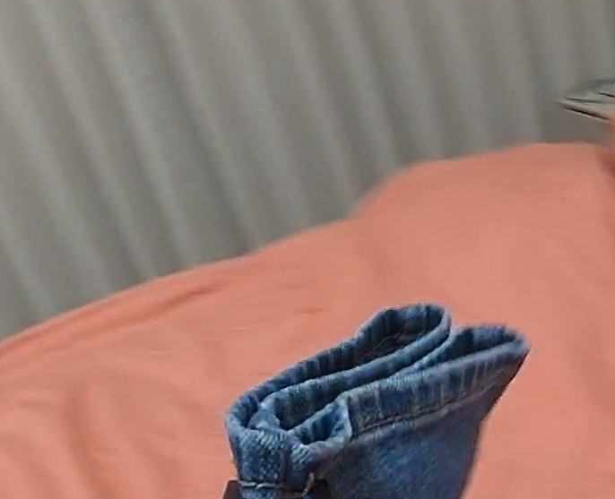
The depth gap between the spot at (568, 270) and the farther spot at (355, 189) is 86 cm.
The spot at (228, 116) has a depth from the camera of 132 cm.
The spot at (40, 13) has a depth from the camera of 117 cm.
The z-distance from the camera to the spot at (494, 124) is 142 cm.
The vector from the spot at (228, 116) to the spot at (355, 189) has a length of 31 cm.
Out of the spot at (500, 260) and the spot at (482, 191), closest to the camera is the spot at (500, 260).
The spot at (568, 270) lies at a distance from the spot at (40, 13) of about 107 cm.
